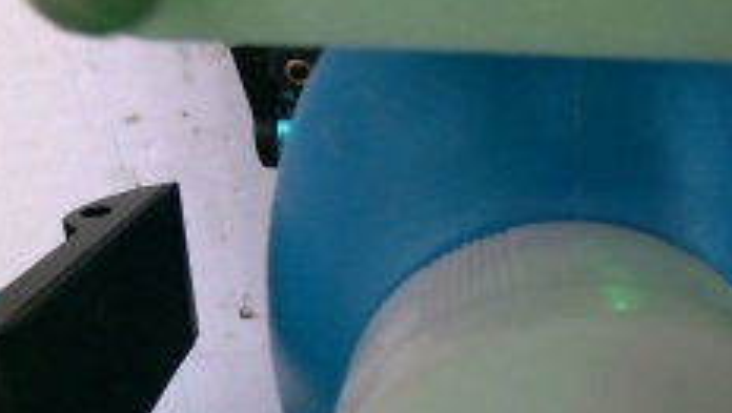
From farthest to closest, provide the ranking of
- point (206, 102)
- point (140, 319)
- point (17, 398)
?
point (206, 102) → point (140, 319) → point (17, 398)

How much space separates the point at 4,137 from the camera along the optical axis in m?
0.323

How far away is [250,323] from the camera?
1.111 feet

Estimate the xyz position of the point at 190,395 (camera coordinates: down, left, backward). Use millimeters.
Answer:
(94, 85, -354)

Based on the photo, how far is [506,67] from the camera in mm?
79

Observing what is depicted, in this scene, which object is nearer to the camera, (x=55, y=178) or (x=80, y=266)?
(x=80, y=266)

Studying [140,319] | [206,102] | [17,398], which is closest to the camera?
[17,398]

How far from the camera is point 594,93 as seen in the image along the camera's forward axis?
3.04 inches

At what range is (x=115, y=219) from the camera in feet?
0.299

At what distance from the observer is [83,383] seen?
8.1cm

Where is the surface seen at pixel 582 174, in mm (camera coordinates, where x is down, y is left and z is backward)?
(-4, -25, -78)

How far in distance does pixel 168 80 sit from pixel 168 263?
22.3 centimetres

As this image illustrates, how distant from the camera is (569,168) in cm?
7.8

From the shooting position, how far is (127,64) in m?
0.306

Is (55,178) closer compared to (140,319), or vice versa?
(140,319)

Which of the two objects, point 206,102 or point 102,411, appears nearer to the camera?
point 102,411

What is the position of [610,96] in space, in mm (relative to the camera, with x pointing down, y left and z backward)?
(-13, -29, -77)

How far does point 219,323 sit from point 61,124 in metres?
0.114

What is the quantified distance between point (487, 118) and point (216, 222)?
259mm

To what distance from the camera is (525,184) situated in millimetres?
78

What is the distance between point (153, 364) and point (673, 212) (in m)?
0.070

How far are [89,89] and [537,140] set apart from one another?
0.275 metres

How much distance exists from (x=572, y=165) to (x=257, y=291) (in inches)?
10.60
